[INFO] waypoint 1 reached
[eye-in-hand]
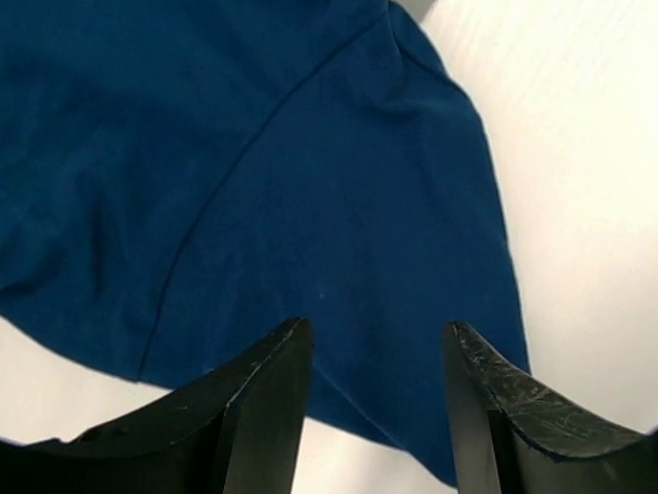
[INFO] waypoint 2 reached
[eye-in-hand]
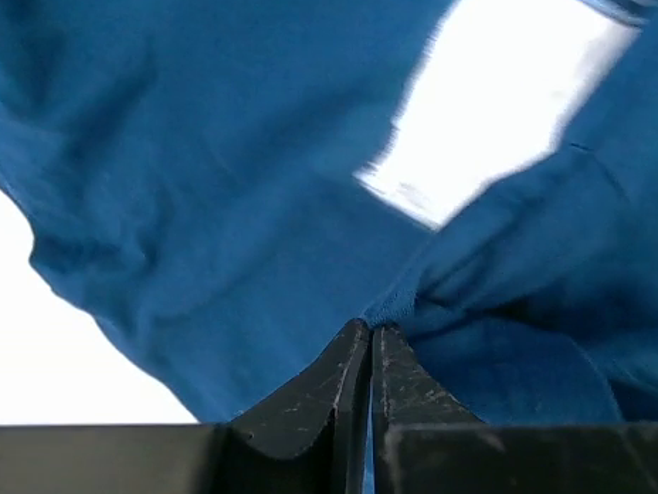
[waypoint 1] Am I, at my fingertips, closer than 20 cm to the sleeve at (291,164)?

Yes

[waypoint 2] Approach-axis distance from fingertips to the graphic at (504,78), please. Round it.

7 cm

